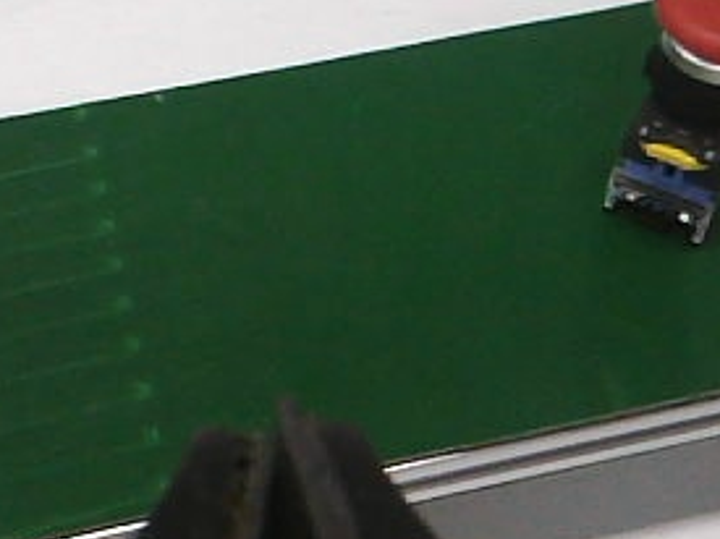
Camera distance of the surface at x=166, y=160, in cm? about 39.2 centimeters
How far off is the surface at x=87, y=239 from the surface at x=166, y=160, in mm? about 37 millimeters
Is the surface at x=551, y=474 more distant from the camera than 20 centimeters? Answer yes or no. yes
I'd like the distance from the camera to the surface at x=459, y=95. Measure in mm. about 412 millimeters
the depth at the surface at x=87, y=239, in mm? about 373 millimeters
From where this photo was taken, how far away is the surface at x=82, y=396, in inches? about 13.4 inches
